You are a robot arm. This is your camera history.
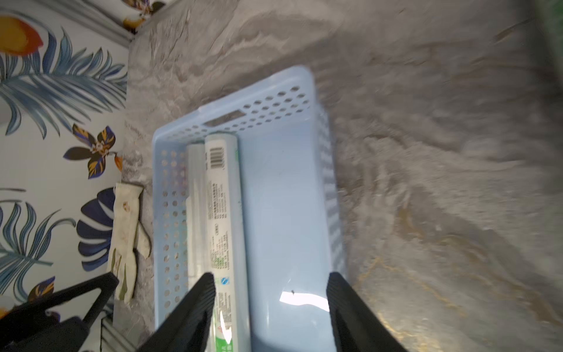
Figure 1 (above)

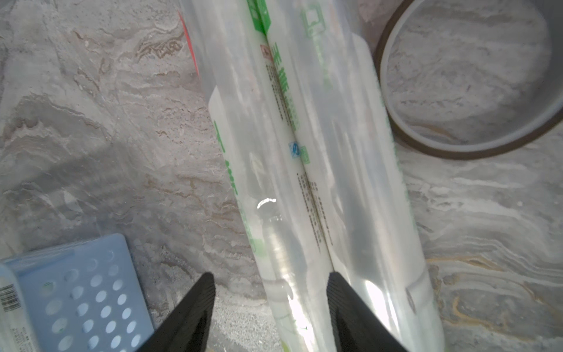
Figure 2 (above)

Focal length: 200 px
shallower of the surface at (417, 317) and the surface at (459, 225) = surface at (417, 317)
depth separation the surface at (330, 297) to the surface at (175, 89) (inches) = 3.0
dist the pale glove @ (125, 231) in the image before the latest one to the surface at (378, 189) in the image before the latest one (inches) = 21.4
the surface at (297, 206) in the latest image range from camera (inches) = 4.3
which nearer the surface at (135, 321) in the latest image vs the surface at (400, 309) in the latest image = surface at (400, 309) in the latest image
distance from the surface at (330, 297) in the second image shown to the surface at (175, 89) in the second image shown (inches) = 7.2
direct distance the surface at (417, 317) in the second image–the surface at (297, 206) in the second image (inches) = 2.9
